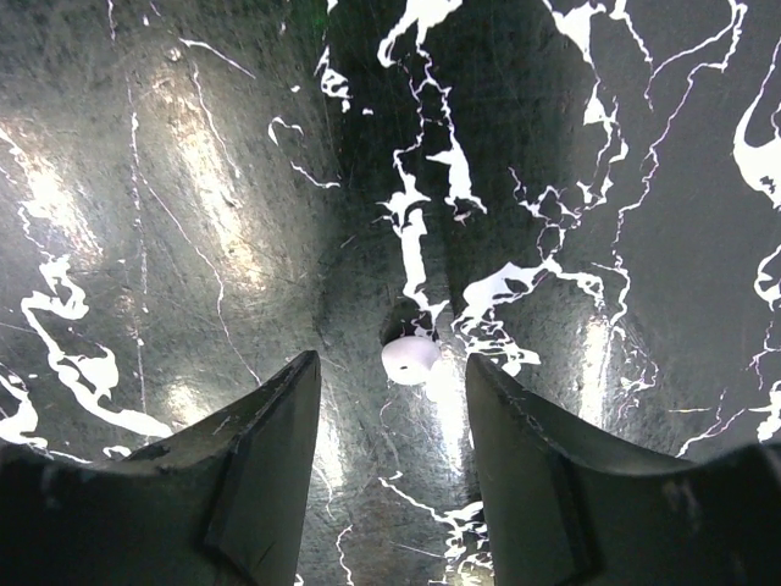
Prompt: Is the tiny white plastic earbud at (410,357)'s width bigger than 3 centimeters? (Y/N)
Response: N.

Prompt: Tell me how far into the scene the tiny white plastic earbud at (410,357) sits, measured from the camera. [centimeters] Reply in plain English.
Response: The tiny white plastic earbud at (410,357) lies at roughly 14.6 centimeters from the camera.

